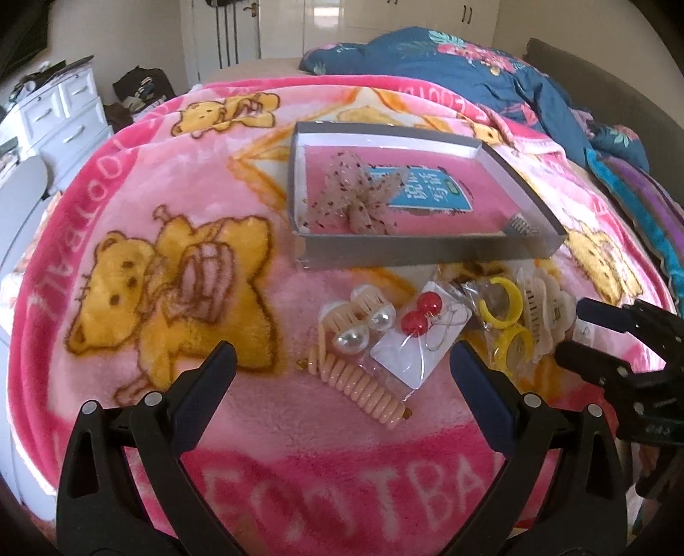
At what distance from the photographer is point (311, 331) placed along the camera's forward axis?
175 mm

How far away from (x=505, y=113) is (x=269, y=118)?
645 mm

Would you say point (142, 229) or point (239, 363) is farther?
point (142, 229)

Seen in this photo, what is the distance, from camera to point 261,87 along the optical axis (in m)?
0.496

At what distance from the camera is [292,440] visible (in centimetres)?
12.3

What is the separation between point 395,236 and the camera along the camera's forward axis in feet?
0.612

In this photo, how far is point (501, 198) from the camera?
0.306 m

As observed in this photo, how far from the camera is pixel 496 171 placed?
0.335 meters

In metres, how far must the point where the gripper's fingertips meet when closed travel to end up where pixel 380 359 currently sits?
0.040

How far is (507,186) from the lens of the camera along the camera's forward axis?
31.8 centimetres

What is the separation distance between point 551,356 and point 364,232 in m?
0.200

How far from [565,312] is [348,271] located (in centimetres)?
18.1

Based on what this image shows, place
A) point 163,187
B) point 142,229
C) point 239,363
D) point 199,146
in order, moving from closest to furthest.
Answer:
point 239,363 < point 142,229 < point 163,187 < point 199,146

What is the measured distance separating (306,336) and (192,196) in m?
0.209

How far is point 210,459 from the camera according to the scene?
114 mm

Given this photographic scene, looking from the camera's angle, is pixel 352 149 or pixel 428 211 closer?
pixel 428 211

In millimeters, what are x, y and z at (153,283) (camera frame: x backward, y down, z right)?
(-178, 9, -156)

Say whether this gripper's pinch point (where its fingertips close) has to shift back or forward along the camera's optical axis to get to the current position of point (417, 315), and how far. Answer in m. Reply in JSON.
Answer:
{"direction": "forward", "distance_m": 0.029}

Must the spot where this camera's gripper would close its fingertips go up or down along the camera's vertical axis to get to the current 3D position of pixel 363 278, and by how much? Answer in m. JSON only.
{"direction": "up", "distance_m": 0.030}

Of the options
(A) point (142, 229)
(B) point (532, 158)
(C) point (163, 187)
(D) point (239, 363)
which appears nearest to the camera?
(D) point (239, 363)

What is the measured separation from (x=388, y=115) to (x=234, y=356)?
0.507 m

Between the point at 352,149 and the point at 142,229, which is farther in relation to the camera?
the point at 352,149

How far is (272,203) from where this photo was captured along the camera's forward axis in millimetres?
252

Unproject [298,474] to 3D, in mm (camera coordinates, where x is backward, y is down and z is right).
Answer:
(-110, 109, -24)

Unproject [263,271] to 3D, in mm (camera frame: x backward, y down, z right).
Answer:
(-205, -1, -63)

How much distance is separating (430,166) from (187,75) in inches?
135.55

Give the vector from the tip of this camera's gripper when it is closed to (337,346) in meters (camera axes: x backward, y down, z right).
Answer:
(-0.020, 0.008, -0.002)
